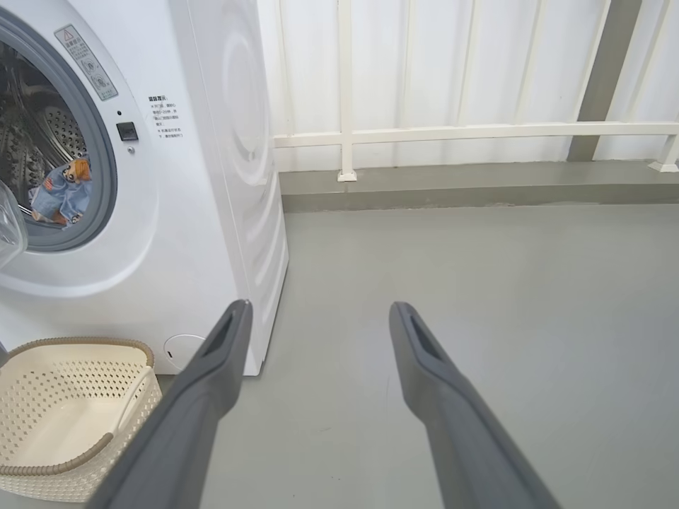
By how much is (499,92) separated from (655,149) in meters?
0.619

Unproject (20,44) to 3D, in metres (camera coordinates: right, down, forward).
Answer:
(-0.347, -0.230, 0.331)

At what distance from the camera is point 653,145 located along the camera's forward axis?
125.9 cm

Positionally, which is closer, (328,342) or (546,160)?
(328,342)

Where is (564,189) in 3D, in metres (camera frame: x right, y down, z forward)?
(0.719, -0.208, 1.155)

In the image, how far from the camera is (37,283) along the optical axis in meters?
0.511

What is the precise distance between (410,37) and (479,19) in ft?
0.666

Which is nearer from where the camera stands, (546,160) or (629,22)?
(629,22)

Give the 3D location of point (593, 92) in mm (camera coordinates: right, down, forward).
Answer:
(808, -518, 1139)

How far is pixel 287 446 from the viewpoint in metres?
0.513

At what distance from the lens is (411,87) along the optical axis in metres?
1.150

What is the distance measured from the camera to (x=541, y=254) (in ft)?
3.039

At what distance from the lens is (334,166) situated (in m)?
1.273

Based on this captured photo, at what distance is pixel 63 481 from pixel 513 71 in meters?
1.439

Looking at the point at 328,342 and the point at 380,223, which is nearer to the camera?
the point at 328,342

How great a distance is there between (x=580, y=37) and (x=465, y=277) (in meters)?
0.861

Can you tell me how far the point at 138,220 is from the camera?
1.479ft

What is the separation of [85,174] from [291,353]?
0.471 metres

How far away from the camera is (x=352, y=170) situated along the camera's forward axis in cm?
121.2

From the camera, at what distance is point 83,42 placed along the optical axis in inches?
13.32

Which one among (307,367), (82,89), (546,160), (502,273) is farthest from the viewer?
(546,160)

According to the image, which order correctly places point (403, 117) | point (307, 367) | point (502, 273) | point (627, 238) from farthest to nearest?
1. point (403, 117)
2. point (627, 238)
3. point (502, 273)
4. point (307, 367)

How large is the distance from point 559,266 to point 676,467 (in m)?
0.489
